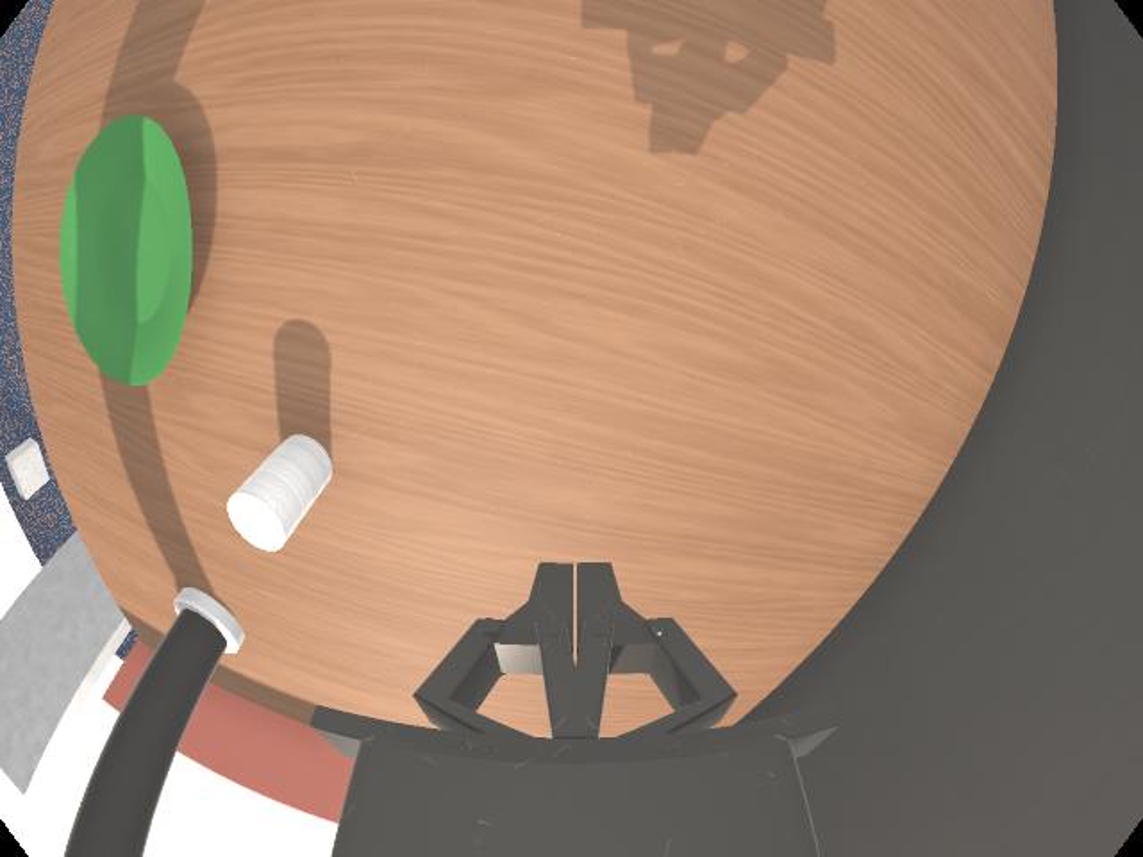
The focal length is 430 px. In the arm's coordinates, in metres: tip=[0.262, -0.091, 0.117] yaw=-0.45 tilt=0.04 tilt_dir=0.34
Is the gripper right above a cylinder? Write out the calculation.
Cylinder: pixel (281, 491)
Where the gripper would land: (568, 409)
Gap right in the image ≈ -0.151 m
Gap up in the image ≈ -0.019 m
Image right, in the arm's axes = (cos(yaw), sin(yaw)) = (cos(-0.45), sin(-0.45)) = (0.900, -0.435)
Image up, in the arm's axes = (-sin(yaw), cos(yaw)) = (0.435, 0.900)
Move = gap right × image right + gap up × image up = -0.151 × (0.900, -0.435) + (-0.019) × (0.435, 0.900) = (-0.144, 0.049) m
New position = tip + move = (0.262, -0.091) + (-0.144, 0.049) = (0.118, -0.042) m
Distance to move = √((-0.144)² + 0.049²) = 0.152 m
Lined up (within 0.02 m)? 0.152 ≥ 0.02, so no
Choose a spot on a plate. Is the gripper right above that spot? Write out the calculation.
Plate: pixel (141, 254)
Where the gripper would land: (568, 409)
Gap right in the image ≈ -0.273 m
Gap up in the image ≈ 0.121 m
Image right, in the arm's axes = (cos(yaw), sin(yaw)) = (cos(-0.45), sin(-0.45)) = (0.900, -0.435)
Image up, in the arm's axes = (-sin(yaw), cos(yaw)) = (0.435, 0.900)
Move = gap right × image right + gap up × image up = -0.273 × (0.900, -0.435) + 0.121 × (0.435, 0.900) = (-0.193, 0.228) m
New position = tip + move = (0.262, -0.091) + (-0.193, 0.228) = (0.069, 0.137) m
Distance to move = √((-0.193)² + 0.228²) = 0.299 m
Lined up (within 0.02 m)? 0.299 ≥ 0.02, so no
